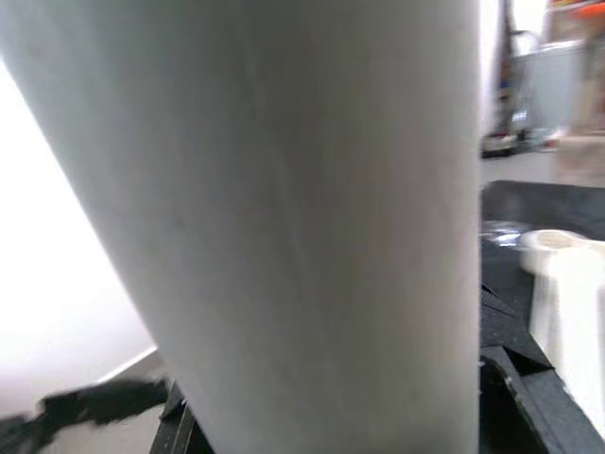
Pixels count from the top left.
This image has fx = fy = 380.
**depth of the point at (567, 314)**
330 millimeters.

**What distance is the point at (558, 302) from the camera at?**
353 millimeters.

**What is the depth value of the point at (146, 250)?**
50 millimeters.

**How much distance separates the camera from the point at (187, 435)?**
65 millimeters.

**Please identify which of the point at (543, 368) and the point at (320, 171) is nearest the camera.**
The point at (320, 171).

